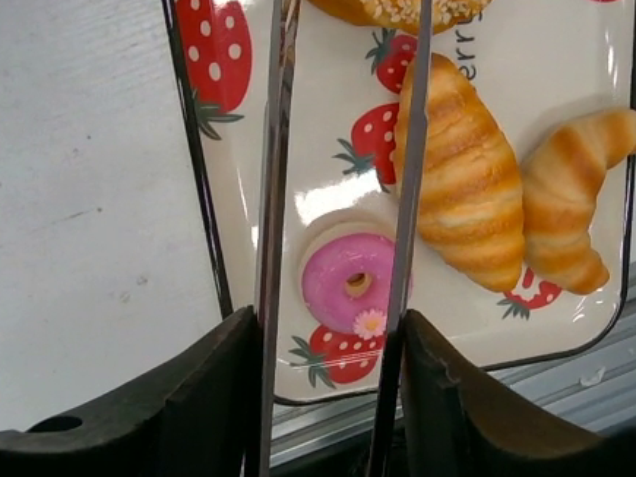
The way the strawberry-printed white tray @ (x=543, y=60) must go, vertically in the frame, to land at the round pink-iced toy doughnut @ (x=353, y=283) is down.
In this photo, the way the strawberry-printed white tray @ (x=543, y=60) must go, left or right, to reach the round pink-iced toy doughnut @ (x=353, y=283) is left.
